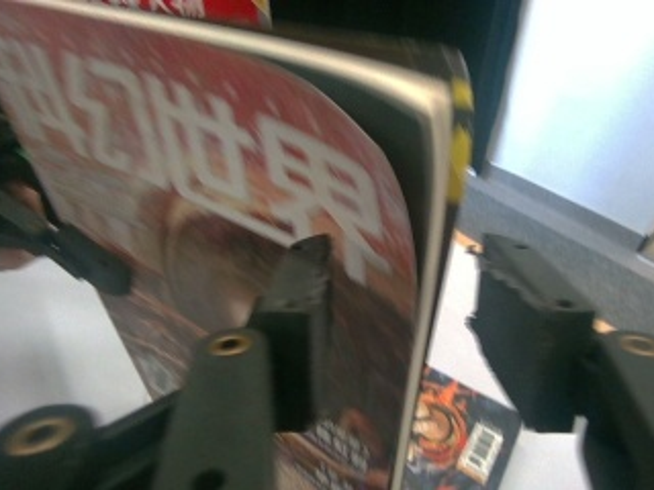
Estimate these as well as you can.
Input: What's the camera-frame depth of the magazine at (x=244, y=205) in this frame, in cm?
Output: 13.8 cm or so.
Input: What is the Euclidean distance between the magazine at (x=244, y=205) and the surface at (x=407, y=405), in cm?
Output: I'd say 8.0 cm.
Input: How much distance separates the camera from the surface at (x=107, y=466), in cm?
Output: The surface at (x=107, y=466) sits about 6.1 cm away.
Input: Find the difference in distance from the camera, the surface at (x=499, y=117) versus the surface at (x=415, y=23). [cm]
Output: My estimate is 47.9 cm.
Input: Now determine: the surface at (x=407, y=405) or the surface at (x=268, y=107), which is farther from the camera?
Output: The surface at (x=407, y=405) is the farther one.
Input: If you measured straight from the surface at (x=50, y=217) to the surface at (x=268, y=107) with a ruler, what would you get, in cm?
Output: That's roughly 18.7 cm.
